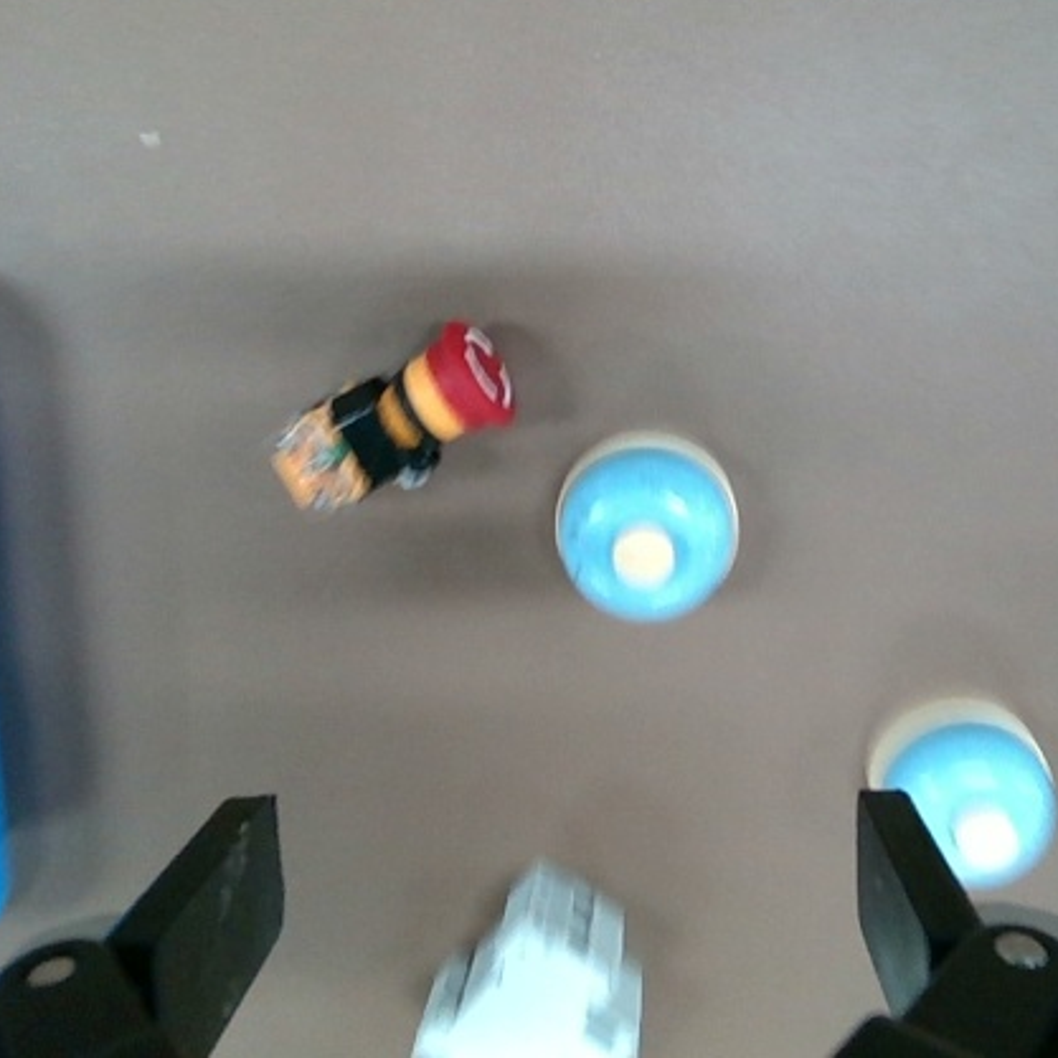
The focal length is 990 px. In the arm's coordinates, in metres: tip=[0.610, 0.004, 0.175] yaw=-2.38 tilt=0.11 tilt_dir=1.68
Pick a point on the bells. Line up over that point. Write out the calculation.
Bells: at (539, 983)
Where the gripper would land: (627, 536)
Gap right in the picture ≈ -0.036 m
Gap up in the picture ≈ -0.172 m
Picture right, in the arm's axes = (cos(yaw), sin(yaw)) = (cos(-2.38), sin(-2.38)) = (-0.724, -0.690)
Picture up, in the arm's axes = (-sin(yaw), cos(yaw)) = (0.690, -0.724)
Move = gap right · picture right + gap up · picture up = -0.036 · (-0.724, -0.690) + (-0.172) · (0.690, -0.724) = (-0.093, 0.149) m
New position = tip + move = (0.610, 0.004) + (-0.093, 0.149) = (0.517, 0.153) m
Distance to move = √((-0.093)² + 0.149²) = 0.176 m
Lined up before the move (within 0.02 m)? 0.176 ≥ 0.02, so no
